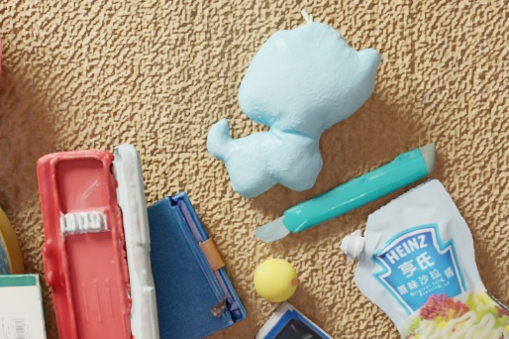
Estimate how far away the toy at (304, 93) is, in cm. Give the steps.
Edges: (339, 34), (237, 193)
Physical span ≈ 16.7 cm
Span in the image = √((339 - 237)² + (193 - 34)²) = 189 px
Focal length ≈ 910 px
Distance = focal length × physical span / span in the image = 910 × 16.7 / 189 = 80.4 cm
